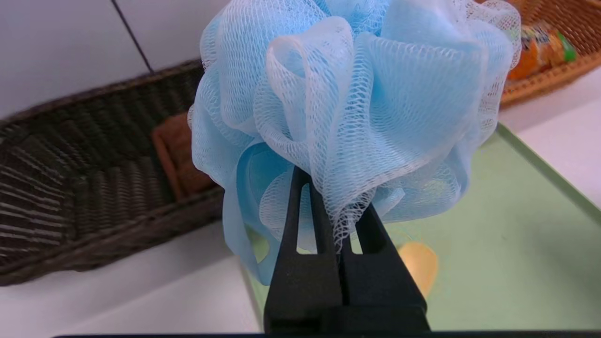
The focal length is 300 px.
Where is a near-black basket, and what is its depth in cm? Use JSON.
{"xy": [108, 234], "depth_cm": 24.9}
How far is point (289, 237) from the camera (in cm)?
11.3
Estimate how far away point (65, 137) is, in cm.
35.2
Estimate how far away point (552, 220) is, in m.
0.335
